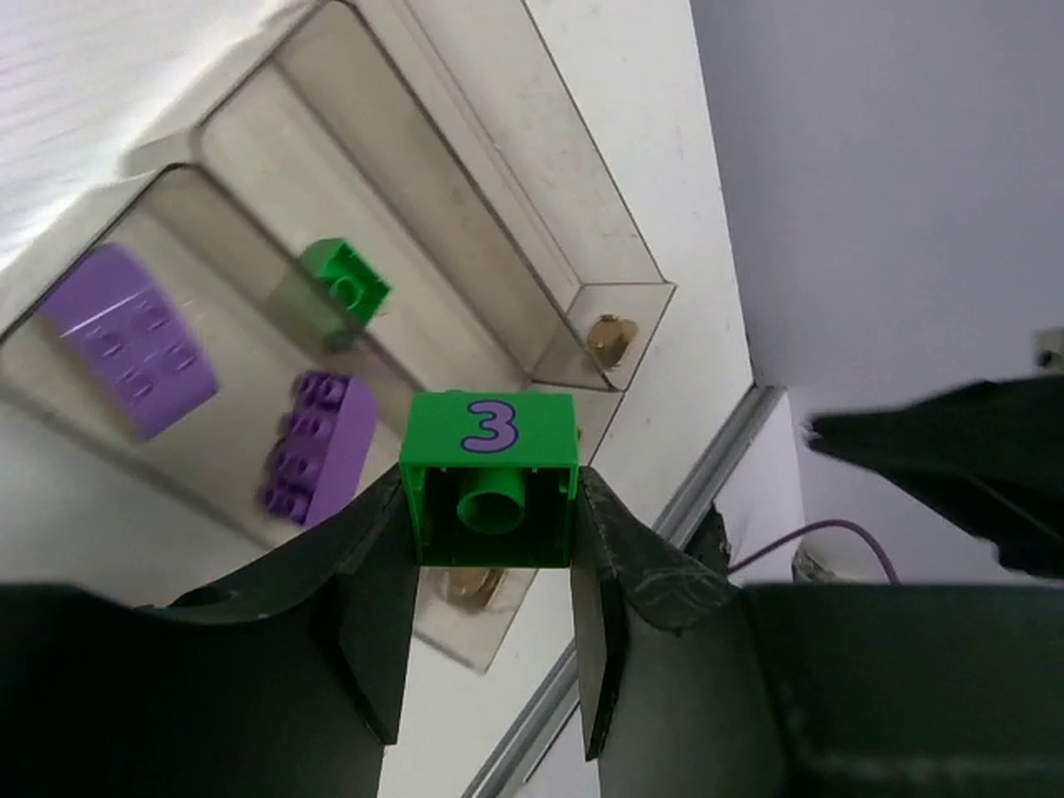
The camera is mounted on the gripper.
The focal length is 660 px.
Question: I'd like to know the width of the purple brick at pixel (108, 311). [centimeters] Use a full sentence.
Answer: The purple brick at pixel (108, 311) is approximately 3.1 cm in width.

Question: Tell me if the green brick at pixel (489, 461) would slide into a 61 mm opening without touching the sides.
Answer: yes

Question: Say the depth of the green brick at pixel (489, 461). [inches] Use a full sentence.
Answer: The depth of the green brick at pixel (489, 461) is 4.8 in.

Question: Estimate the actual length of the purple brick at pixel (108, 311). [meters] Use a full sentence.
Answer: The true length of the purple brick at pixel (108, 311), not its pixel size, is 0.057 m.

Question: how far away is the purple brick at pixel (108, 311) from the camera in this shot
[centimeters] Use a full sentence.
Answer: The camera sees the purple brick at pixel (108, 311) at a depth of 20.1 cm.

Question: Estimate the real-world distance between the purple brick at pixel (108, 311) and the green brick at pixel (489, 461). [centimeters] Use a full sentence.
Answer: Measured point to point, the purple brick at pixel (108, 311) and the green brick at pixel (489, 461) are 15.1 cm apart.

